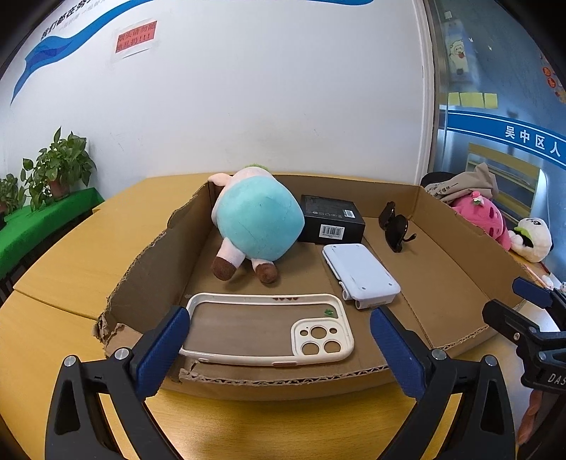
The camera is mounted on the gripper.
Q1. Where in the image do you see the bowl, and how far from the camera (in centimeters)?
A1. I don't see a bowl.

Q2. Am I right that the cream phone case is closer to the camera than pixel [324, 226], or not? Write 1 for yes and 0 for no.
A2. 1

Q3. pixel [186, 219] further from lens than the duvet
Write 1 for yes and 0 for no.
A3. I don't see the duvet anywhere in the frame.

